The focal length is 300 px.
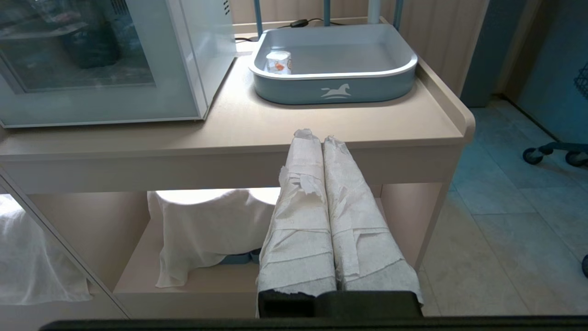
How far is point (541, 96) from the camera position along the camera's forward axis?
2003 millimetres

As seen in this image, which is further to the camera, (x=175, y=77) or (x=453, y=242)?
(x=453, y=242)

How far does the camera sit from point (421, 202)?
67.0 cm

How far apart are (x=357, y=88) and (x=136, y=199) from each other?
31.17 inches

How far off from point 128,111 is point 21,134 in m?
0.221

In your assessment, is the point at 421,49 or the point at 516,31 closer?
the point at 421,49

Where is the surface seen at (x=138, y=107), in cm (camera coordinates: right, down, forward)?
(-27.8, -10.4, 52.8)

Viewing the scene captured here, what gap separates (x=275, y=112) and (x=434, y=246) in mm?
1131

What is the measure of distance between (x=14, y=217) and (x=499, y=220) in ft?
6.172

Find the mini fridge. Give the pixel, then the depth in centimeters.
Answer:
(103, 62), 48.1 centimeters

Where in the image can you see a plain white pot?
[279, 61]

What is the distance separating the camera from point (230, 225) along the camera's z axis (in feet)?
2.576

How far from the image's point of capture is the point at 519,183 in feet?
5.264

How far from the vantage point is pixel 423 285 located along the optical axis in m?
1.220

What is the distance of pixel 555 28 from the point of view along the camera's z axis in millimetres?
1872

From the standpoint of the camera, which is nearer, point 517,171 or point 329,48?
point 329,48

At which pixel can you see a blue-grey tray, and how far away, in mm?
(336, 87), 563 mm

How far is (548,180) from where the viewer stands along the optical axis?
1.614 meters

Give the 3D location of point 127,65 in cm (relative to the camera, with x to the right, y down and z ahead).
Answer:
(-27.2, -16.3, 48.2)

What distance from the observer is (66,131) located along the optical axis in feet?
1.834
